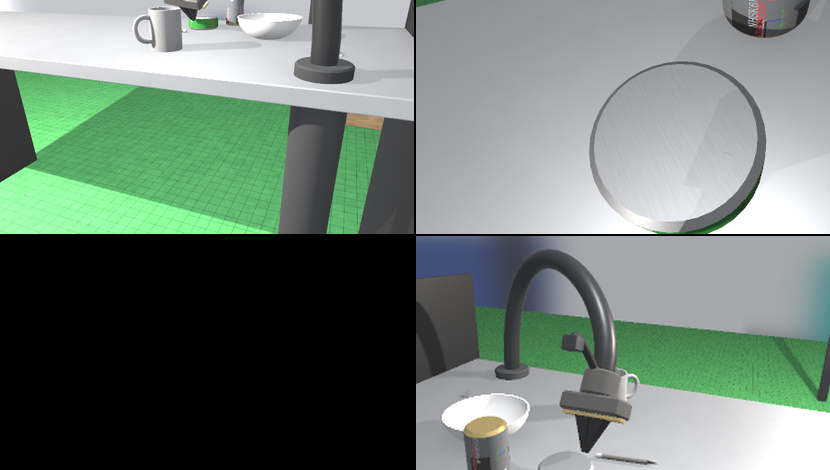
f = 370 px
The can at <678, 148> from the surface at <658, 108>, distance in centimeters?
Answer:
I'd say 2.3 cm.
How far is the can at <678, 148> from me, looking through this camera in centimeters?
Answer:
It's about 16.6 cm away.
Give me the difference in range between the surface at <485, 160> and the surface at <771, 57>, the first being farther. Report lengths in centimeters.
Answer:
Close to 3.1 cm.
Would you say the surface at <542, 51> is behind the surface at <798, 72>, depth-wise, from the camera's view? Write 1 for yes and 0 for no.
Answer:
1
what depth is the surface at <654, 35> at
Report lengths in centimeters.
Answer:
23.8 cm or so.
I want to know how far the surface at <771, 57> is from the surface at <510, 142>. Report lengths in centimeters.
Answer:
I get 16.5 cm.
